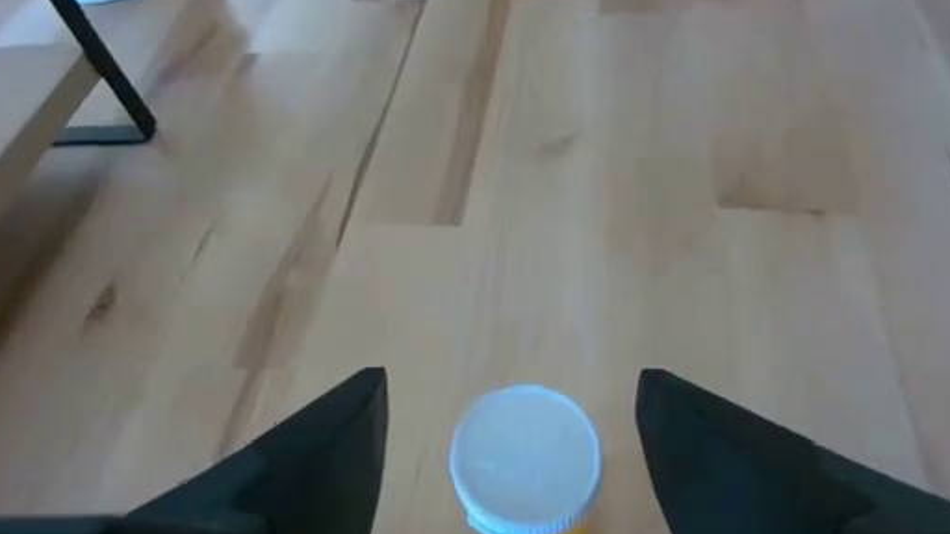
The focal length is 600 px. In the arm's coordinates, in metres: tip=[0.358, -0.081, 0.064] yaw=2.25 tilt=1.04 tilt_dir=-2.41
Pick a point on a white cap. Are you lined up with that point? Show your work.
White cap: pixel (522, 488)
Going straight down, the gripper lands at: (515, 400)
Offset right in the picture ≈ 0.000 m
Offset up in the picture ≈ -0.016 m
Picture right, in the arm's axes = (cos(yaw), sin(yaw)) = (cos(2.25), sin(2.25)) = (-0.628, 0.778)
Picture up, in the arm's axes = (-sin(yaw), cos(yaw)) = (-0.778, -0.628)
Move = offset right × picture right + offset up × picture up = 0.000 × (-0.628, 0.778) + (-0.016) × (-0.778, -0.628) = (0.012, 0.010) m
New position = tip + move = (0.358, -0.081) + (0.012, 0.010) = (0.370, -0.071) m
Length of the move = √(0.012² + 0.010²) = 0.016 m
Lined up (within 0.02 m)? 0.016 < 0.02, so yes
